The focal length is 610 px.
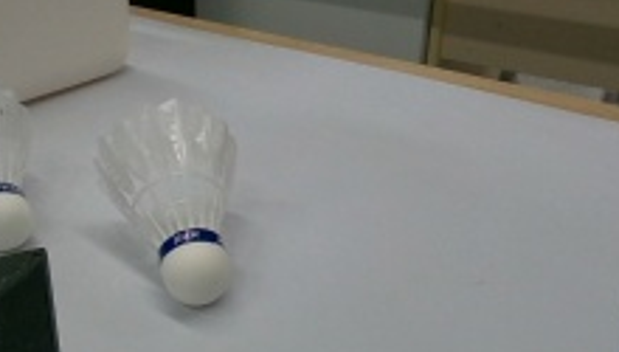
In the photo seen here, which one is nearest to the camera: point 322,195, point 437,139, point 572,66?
point 322,195

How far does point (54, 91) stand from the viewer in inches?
16.64

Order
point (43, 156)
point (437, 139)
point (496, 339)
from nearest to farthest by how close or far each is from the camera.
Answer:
point (496, 339) → point (43, 156) → point (437, 139)

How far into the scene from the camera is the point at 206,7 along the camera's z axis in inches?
72.90

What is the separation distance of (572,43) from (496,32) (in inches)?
6.72

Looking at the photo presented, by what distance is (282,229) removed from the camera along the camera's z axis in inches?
10.99

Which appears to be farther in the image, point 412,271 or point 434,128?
point 434,128

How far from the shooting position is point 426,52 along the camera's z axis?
157.3 cm

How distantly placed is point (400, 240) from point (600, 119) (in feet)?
0.699

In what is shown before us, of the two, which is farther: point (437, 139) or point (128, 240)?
point (437, 139)

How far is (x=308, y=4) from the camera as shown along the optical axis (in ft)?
5.532

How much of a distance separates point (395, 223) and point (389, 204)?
18 millimetres

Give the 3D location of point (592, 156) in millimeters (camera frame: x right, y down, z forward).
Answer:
(161, -10, 358)

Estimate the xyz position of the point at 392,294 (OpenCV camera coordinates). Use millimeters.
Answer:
(32, 47, 239)

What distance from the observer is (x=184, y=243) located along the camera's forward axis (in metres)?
0.221

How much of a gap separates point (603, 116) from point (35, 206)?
1.158 feet

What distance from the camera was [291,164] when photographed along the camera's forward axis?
0.339 meters

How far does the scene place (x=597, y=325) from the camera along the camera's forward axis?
22.4 centimetres

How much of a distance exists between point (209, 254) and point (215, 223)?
0.021 meters

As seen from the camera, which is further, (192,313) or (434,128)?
(434,128)

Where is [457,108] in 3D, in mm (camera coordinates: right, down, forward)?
(99, -45, 424)

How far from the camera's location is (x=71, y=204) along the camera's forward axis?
0.295m

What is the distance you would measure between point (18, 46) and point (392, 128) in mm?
241
